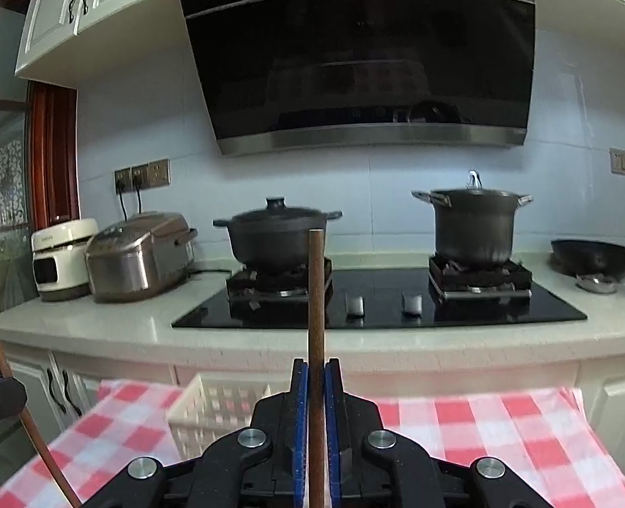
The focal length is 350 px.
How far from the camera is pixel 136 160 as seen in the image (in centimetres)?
115.4

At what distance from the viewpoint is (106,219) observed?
121.9 centimetres

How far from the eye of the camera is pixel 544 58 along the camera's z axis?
0.857 meters

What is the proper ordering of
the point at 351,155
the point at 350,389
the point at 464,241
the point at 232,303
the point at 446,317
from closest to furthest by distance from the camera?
the point at 350,389, the point at 446,317, the point at 464,241, the point at 232,303, the point at 351,155

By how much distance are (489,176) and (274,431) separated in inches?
43.15

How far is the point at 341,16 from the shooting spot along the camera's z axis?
71.4cm

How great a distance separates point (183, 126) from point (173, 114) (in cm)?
6.6

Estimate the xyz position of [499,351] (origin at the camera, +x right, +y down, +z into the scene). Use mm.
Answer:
(283, 141, 456)

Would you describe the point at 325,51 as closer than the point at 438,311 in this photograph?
No

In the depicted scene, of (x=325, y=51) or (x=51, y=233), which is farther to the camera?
(x=51, y=233)

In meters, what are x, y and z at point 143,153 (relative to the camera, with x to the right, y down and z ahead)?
(-0.618, -0.379, 1.144)

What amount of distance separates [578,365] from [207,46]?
109.9 cm

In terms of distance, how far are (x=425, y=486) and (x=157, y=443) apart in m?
0.489

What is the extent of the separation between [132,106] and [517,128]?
1310mm

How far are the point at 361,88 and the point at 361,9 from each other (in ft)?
0.721

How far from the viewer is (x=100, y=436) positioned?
0.415 metres

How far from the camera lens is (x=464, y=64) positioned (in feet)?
2.447

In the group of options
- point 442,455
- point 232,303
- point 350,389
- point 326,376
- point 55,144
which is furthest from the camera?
point 55,144

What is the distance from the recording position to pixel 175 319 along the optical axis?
2.227 feet

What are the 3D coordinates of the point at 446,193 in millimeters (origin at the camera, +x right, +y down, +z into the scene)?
(281, -131, 693)

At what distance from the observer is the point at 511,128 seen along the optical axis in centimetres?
83.3

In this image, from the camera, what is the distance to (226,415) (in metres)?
0.329

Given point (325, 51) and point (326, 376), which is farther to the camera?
point (325, 51)
